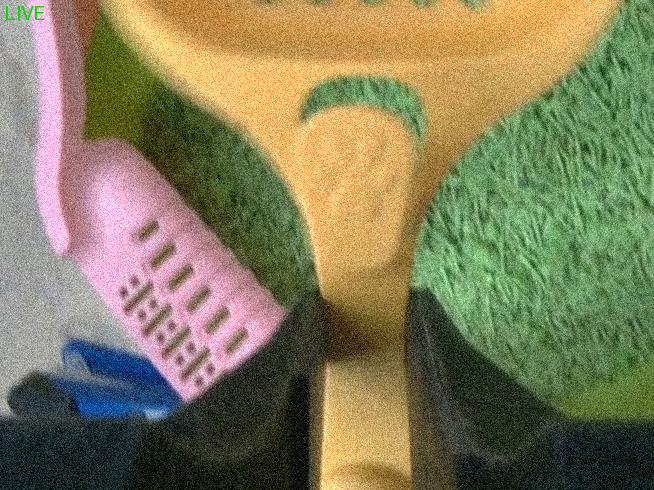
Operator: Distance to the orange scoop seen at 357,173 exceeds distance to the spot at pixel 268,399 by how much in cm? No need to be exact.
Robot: 4 cm
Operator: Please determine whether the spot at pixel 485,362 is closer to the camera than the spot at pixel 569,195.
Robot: Yes
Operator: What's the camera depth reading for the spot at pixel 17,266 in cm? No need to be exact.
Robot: 52 cm
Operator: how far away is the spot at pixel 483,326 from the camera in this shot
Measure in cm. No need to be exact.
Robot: 30 cm
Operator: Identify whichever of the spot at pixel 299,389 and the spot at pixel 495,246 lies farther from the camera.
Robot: The spot at pixel 495,246
